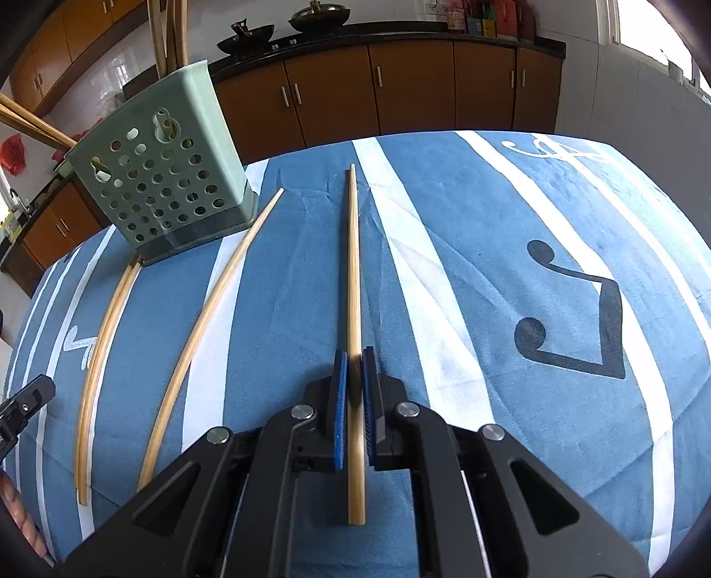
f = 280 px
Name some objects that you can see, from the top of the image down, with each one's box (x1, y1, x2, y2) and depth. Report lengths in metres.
- brown wooden cabinet: [369, 40, 455, 134], 1.019 m
- brown wooden cabinet: [454, 42, 516, 130], 0.968 m
- brown wooden cabinet: [285, 45, 379, 147], 1.034 m
- brown wooden cabinet: [216, 62, 304, 164], 1.033 m

